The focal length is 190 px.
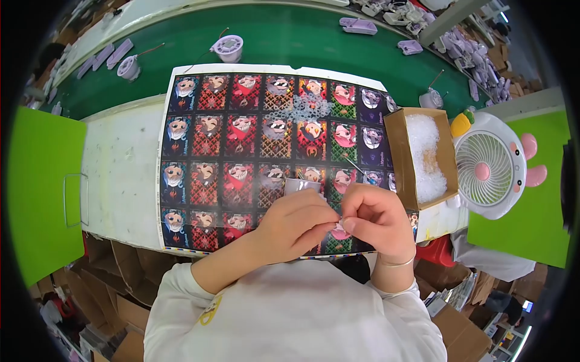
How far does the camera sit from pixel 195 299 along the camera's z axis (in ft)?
0.770

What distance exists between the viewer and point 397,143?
330mm

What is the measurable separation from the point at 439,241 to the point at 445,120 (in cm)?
75.4

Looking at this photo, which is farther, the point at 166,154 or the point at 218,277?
the point at 166,154

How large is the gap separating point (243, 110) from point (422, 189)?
40.0 centimetres

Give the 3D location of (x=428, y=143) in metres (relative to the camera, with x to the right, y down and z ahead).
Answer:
(0.334, -0.102, 0.358)

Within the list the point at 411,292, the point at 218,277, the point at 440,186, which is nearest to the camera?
the point at 218,277

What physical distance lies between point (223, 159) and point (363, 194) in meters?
0.248

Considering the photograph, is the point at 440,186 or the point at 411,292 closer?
the point at 411,292

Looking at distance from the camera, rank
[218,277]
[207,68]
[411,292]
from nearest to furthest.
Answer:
[218,277]
[411,292]
[207,68]

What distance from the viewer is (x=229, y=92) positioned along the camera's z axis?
31.7 centimetres

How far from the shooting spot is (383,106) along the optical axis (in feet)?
1.164

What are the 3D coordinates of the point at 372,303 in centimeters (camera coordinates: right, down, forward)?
(12.0, 17.7, 21.8)

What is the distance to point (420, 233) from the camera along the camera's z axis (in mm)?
371

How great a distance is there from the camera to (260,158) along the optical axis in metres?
0.333

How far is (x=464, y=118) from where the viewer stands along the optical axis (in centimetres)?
26.0

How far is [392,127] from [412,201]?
0.158m

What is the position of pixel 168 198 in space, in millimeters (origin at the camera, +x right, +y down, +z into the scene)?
(-243, 26, 306)

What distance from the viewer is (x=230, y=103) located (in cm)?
32.0

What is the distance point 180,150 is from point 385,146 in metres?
0.421

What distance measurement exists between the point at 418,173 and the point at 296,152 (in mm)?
270

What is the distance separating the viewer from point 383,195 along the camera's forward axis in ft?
0.624
